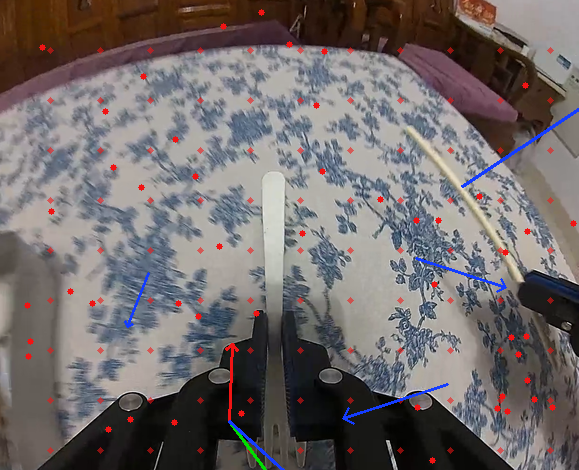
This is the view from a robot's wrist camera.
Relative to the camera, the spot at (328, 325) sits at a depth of 18.5 cm.
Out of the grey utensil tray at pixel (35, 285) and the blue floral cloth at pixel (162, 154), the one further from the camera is the blue floral cloth.
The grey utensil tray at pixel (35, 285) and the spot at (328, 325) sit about 20.6 cm from each other.
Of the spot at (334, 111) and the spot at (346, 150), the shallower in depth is the spot at (346, 150).
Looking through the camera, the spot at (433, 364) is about 17.4 cm away.
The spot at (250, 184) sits 25.0 cm from the camera.
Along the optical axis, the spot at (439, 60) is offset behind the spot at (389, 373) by 73.5 cm.
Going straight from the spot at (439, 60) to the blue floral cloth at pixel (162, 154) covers 116.2 cm.
